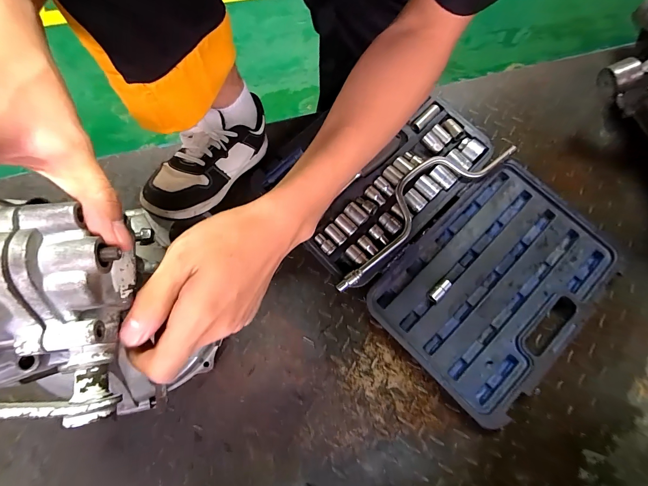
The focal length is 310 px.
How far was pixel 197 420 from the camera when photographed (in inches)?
18.63

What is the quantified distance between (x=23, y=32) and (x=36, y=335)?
16.1 centimetres

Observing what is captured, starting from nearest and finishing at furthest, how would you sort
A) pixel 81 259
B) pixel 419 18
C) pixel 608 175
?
1. pixel 81 259
2. pixel 419 18
3. pixel 608 175

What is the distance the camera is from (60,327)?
0.541 ft

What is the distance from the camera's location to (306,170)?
0.25 m

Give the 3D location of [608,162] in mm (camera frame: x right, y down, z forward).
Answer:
(548, -155, 593)

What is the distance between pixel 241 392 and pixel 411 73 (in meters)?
0.49

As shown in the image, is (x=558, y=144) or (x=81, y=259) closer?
(x=81, y=259)

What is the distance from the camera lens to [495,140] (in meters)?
0.60

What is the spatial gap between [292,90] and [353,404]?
1380 millimetres

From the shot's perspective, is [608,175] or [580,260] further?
[608,175]

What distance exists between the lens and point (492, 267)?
1.683ft

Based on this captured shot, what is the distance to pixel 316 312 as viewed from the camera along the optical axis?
52.5 cm

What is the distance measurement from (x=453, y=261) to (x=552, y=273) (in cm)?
15.4

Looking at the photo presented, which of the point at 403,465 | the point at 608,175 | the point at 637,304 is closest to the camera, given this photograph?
the point at 403,465

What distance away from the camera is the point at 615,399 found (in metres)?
0.48

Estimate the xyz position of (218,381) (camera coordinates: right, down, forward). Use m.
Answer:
(-0.165, 0.217, 0.485)

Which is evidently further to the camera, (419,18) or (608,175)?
(608,175)

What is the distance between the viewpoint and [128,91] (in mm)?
281

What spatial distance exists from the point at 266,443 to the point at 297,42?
1662 millimetres

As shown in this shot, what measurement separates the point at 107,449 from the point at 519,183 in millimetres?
798

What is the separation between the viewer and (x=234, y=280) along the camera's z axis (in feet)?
0.68

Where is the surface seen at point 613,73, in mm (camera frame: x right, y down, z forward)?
(447, -262, 476)
